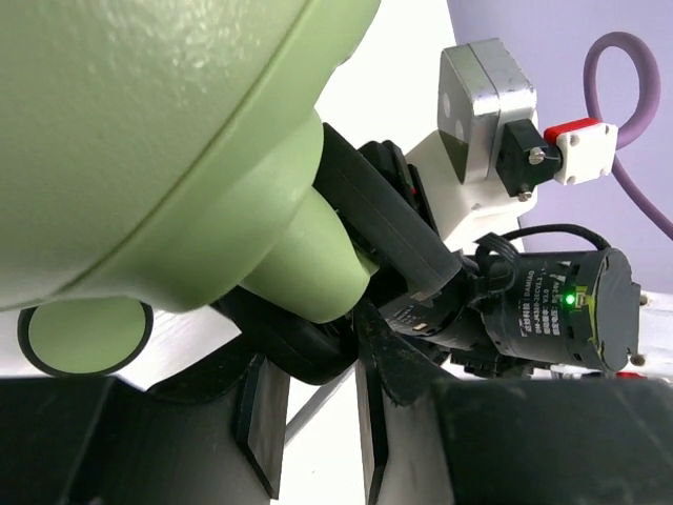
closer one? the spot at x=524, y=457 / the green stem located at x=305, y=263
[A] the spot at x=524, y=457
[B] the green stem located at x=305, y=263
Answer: [A]
